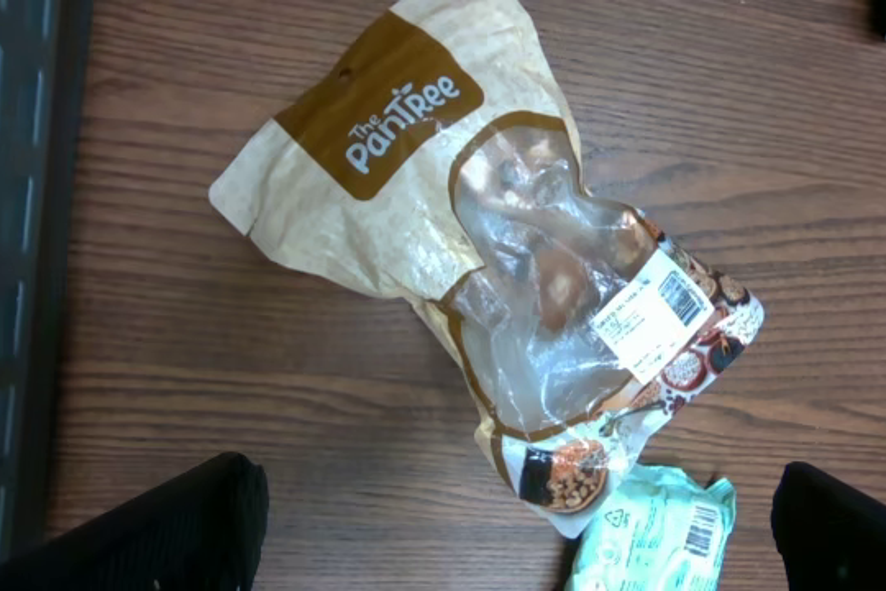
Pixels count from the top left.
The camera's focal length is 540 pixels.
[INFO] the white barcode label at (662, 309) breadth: 47 mm
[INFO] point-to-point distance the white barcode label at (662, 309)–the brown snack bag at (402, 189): 120 mm
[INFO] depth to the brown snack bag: 199 mm
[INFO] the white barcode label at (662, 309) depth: 232 mm
